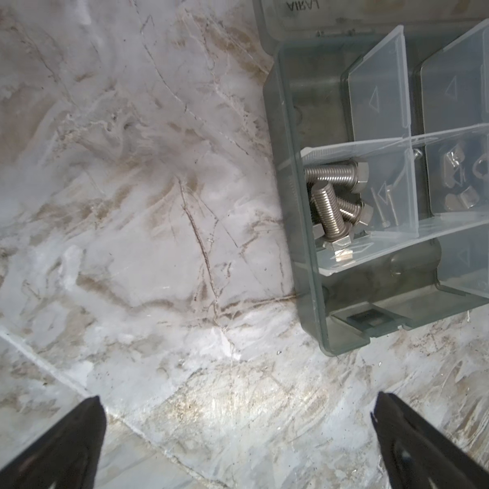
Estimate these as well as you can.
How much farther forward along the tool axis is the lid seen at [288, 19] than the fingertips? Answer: 21.3 cm
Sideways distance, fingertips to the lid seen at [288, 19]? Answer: Right by 4.1 cm
